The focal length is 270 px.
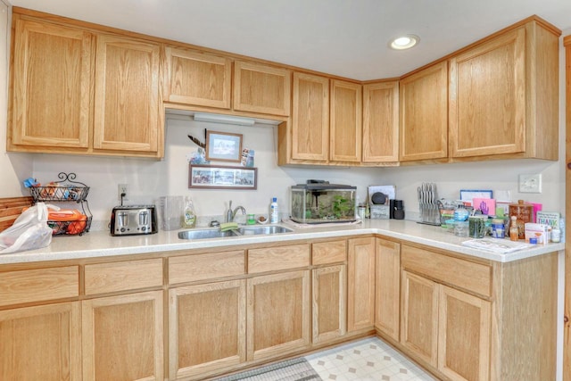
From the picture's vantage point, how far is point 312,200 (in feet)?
7.61

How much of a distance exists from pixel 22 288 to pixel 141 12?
61.0 inches

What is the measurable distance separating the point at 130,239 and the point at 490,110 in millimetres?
2371

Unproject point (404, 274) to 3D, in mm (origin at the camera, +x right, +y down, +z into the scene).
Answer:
(833, 586, 1894)

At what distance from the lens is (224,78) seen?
1.96 metres

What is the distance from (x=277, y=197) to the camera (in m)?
2.50

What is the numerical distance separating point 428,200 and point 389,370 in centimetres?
135

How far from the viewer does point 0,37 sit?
1427mm

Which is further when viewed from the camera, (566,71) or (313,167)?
(313,167)

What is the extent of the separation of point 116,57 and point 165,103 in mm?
379

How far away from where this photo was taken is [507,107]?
5.30 ft

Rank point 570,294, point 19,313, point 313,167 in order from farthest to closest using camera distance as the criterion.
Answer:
point 313,167
point 570,294
point 19,313

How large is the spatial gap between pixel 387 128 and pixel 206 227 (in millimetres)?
1782

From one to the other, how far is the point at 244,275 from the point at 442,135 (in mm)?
1735

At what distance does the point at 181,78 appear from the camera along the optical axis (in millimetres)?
1847

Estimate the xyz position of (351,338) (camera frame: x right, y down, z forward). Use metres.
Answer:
(0.51, 1.14, 2.09)

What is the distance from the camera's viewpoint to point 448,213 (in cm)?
209

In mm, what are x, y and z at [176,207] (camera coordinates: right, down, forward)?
(-821, 127, 2035)

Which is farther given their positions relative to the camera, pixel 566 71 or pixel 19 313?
pixel 566 71

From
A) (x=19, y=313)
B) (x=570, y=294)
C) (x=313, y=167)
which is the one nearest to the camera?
(x=19, y=313)

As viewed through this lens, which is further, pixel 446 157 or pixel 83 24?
pixel 446 157

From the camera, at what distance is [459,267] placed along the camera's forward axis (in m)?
1.54

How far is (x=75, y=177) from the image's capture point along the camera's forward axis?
73.9 inches
